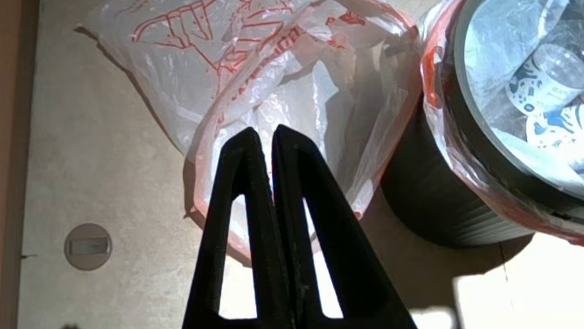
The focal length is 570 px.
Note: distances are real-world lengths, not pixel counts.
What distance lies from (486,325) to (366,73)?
34.9 centimetres

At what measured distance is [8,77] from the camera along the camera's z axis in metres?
0.679

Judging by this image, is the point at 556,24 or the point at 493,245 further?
the point at 493,245

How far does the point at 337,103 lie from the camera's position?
82.5 cm

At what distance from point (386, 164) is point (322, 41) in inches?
7.19

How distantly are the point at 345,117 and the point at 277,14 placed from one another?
167 mm

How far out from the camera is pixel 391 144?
664 millimetres

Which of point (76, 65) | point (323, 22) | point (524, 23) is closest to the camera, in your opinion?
point (524, 23)

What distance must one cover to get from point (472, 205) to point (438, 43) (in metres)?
0.193

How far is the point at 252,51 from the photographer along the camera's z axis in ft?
2.546

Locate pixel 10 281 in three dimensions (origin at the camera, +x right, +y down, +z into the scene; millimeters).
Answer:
(-337, 140, 656)

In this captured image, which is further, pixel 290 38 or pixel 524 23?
pixel 290 38

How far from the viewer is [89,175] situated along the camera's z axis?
757 millimetres

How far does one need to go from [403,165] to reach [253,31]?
0.892 feet

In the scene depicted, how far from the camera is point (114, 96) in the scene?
2.662ft

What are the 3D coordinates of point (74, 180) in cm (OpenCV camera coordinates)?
(-29.3, 2.1, 75.0)

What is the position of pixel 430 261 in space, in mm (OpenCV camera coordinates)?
(176, 125, 785)

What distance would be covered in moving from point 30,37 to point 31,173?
198mm

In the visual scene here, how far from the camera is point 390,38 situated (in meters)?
0.676

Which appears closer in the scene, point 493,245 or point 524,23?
point 524,23

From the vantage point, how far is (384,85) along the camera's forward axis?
2.208 ft

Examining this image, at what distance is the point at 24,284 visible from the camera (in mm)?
690

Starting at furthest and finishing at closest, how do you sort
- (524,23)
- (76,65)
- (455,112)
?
(76,65), (524,23), (455,112)
